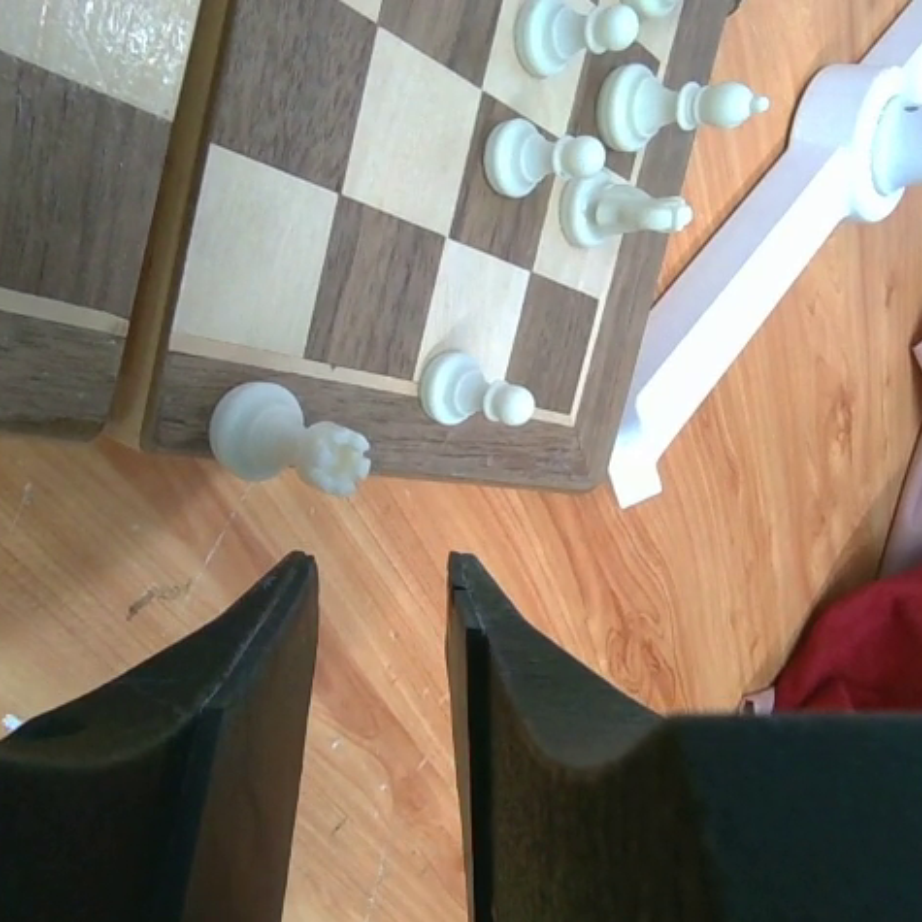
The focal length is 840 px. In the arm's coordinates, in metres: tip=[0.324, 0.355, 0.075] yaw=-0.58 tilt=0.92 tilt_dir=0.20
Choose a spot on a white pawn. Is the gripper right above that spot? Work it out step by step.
White pawn: pixel (466, 393)
Spot straight below the gripper: (228, 503)
Offset right in the image ≈ 0.037 m
Offset up in the image ≈ 0.025 m
Image right, in the arm's axes = (cos(yaw), sin(yaw)) = (cos(-0.58), sin(-0.58)) = (0.836, -0.548)
Image up, in the arm's axes = (-sin(yaw), cos(yaw)) = (0.548, 0.836)
Move = offset right · image right + offset up · image up = 0.037 · (0.836, -0.548) + 0.025 · (0.548, 0.836) = (0.045, 0.001) m
New position = tip + move = (0.324, 0.355) + (0.045, 0.001) = (0.369, 0.356) m
Length of the move = √(0.045² + 0.001²) = 0.045 m
Lined up (within 0.02 m)? 0.045 ≥ 0.02, so no
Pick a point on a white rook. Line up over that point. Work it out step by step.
White rook: pixel (278, 431)
Spot straight below the gripper: (228, 503)
Offset right in the image ≈ -0.012 m (measured in the arm's xy plane; from this camera angle, the point appears right of the landing spot)
Offset up in the image ≈ 0.026 m
Image right, in the arm's axes = (cos(yaw), sin(yaw)) = (cos(-0.58), sin(-0.58)) = (0.836, -0.548)
Image up, in the arm's axes = (-sin(yaw), cos(yaw)) = (0.548, 0.836)
Move = offset right · image right + offset up · image up = -0.012 · (0.836, -0.548) + 0.026 · (0.548, 0.836) = (0.004, 0.028) m
New position = tip + move = (0.324, 0.355) + (0.004, 0.028) = (0.328, 0.383) m
Length of the move = √(0.004² + 0.028²) = 0.028 m
Already lined up (within 0.02 m)? 0.028 ≥ 0.02, so no
